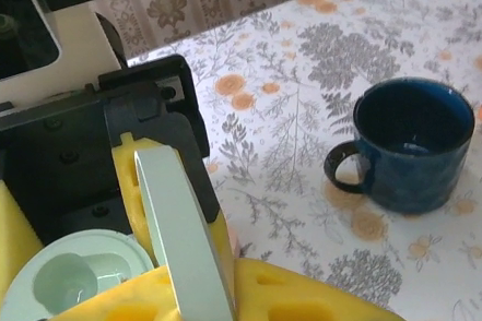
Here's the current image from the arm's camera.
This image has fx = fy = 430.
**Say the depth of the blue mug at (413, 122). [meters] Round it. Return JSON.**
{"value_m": 0.39}

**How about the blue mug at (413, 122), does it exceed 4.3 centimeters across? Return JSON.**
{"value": true}

